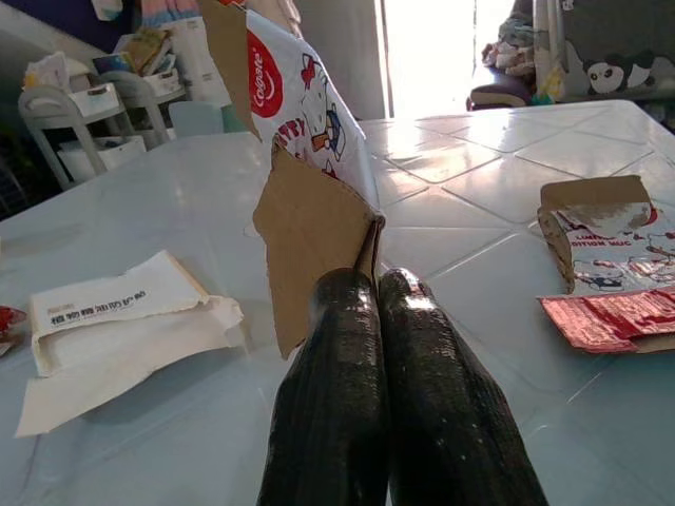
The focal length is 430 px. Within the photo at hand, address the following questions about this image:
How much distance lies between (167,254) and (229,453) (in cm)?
20.3

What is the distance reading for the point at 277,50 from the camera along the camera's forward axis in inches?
5.69

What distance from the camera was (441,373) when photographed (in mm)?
63

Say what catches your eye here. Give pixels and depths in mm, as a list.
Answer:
- torn Colgate carton scrap [300, 147]: 153 mm

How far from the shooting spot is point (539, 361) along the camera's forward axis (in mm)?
211

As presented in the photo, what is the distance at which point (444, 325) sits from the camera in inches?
2.89

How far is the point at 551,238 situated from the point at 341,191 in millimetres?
240

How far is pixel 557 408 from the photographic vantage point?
185 millimetres

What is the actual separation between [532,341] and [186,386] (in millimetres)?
189

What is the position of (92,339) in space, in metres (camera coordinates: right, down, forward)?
(-0.156, 0.056, 0.270)

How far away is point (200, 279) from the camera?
325 mm

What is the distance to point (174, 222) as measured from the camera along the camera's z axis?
0.44 m

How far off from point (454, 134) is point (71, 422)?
0.52 metres

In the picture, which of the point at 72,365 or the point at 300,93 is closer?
the point at 300,93

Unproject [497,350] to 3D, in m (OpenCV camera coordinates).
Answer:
(0.085, 0.052, 0.221)

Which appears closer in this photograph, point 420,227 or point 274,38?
point 274,38

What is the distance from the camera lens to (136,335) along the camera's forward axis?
10.48 inches

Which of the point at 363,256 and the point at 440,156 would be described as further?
the point at 440,156
